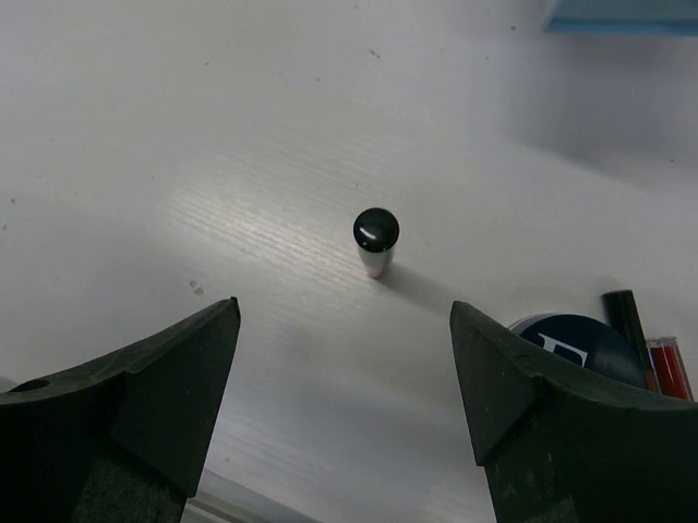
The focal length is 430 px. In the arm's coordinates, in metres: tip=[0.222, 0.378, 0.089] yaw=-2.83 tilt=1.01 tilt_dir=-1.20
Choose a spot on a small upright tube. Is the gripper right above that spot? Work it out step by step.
Small upright tube: pixel (376, 238)
Spot straight below the gripper: (360, 315)
Offset right in the picture ≈ 0.013 m
Offset up in the picture ≈ 0.021 m
Picture right, in the arm's axes = (cos(yaw), sin(yaw)) = (cos(-2.83), sin(-2.83)) = (-0.952, -0.307)
Picture up, in the arm's axes = (-sin(yaw), cos(yaw)) = (0.307, -0.952)
Move = offset right × picture right + offset up × picture up = 0.013 × (-0.952, -0.307) + 0.021 × (0.307, -0.952) = (-0.006, -0.024) m
New position = tip + move = (0.222, 0.378) + (-0.006, -0.024) = (0.216, 0.354) m
Distance to move = √((-0.006)² + (-0.024)²) = 0.025 m
Lined up (within 0.02 m)? 0.025 ≥ 0.02, so no
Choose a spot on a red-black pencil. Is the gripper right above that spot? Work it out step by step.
Red-black pencil: pixel (665, 365)
Spot straight below the gripper: (360, 315)
Offset right in the picture ≈ 0.150 m
Offset up in the picture ≈ -0.024 m
Picture right, in the arm's axes = (cos(yaw), sin(yaw)) = (cos(-2.83), sin(-2.83)) = (-0.952, -0.307)
Picture up, in the arm's axes = (-sin(yaw), cos(yaw)) = (0.307, -0.952)
Move = offset right × picture right + offset up × picture up = 0.150 × (-0.952, -0.307) + (-0.024) × (0.307, -0.952) = (-0.150, -0.023) m
New position = tip + move = (0.222, 0.378) + (-0.150, -0.023) = (0.072, 0.355) m
Distance to move = √((-0.150)² + (-0.023)²) = 0.152 m
Lined up (within 0.02 m)? 0.152 ≥ 0.02, so no
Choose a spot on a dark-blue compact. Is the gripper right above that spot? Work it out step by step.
Dark-blue compact: pixel (575, 341)
Spot straight below the gripper: (360, 315)
Offset right in the picture ≈ 0.098 m
Offset up in the picture ≈ -0.012 m
Picture right, in the arm's axes = (cos(yaw), sin(yaw)) = (cos(-2.83), sin(-2.83)) = (-0.952, -0.307)
Picture up, in the arm's axes = (-sin(yaw), cos(yaw)) = (0.307, -0.952)
Move = offset right × picture right + offset up × picture up = 0.098 × (-0.952, -0.307) + (-0.012) × (0.307, -0.952) = (-0.097, -0.019) m
New position = tip + move = (0.222, 0.378) + (-0.097, -0.019) = (0.125, 0.359) m
Distance to move = √((-0.097)² + (-0.019)²) = 0.099 m
Lined up (within 0.02 m)? 0.099 ≥ 0.02, so no
